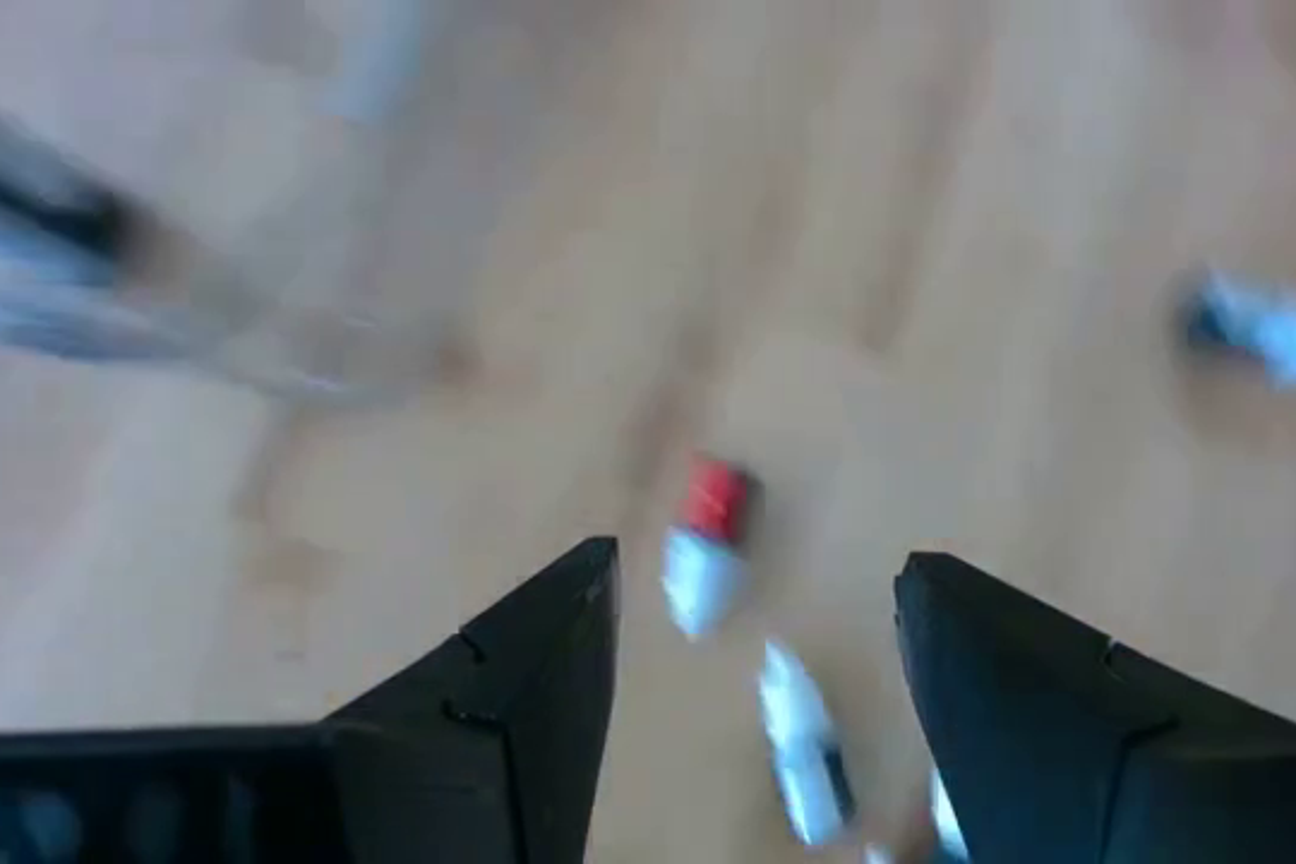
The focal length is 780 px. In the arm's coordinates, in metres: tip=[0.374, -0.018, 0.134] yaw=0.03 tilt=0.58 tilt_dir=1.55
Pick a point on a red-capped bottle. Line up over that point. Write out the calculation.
Red-capped bottle: at (706, 546)
Where the gripper would land: (718, 597)
Offset right in the picture ≈ -0.004 m
Offset up in the picture ≈ 0.014 m
Picture right, in the arm's axes = (cos(yaw), sin(yaw)) = (cos(0.03), sin(0.03)) = (1.000, 0.030)
Picture up, in the arm's axes = (-sin(yaw), cos(yaw)) = (-0.030, 1.000)
Move = offset right * picture right + offset up * picture up = -0.004 * (1.000, 0.030) + 0.014 * (-0.030, 1.000) = (-0.004, 0.014) m
New position = tip + move = (0.374, -0.018) + (-0.004, 0.014) = (0.370, -0.004) m
Distance to move = sqrt((-0.004)^2 + 0.014^2) = 0.015 m
Lined up before moving (within 0.02 m)? 0.015 < 0.02, so yes
